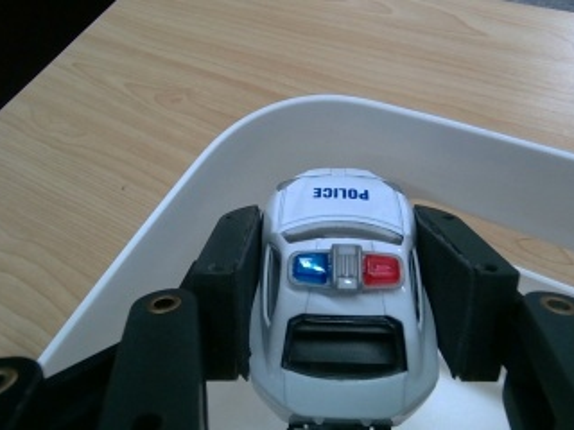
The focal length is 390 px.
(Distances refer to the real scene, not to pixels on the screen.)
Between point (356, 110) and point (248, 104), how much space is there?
224mm

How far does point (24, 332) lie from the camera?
0.857 ft

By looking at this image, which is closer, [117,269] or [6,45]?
[117,269]

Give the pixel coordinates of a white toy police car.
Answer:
[339, 269]

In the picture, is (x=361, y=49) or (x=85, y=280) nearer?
(x=85, y=280)

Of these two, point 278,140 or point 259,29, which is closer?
point 278,140

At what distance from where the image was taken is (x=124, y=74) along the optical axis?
1.206 feet

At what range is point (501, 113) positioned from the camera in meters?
0.27

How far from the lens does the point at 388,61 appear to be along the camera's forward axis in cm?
31.7

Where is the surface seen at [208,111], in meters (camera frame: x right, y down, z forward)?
(-0.064, -0.085, 0.325)

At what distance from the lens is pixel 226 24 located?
0.38 metres

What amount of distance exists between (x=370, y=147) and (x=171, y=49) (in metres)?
0.32

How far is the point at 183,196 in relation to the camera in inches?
4.28

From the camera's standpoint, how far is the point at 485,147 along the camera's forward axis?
0.10 meters

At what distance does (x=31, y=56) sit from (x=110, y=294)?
1212mm

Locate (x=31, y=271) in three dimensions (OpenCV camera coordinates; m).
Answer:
(-0.181, 0.040, 0.283)

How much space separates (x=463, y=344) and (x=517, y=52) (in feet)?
1.02

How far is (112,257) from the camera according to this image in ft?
0.91
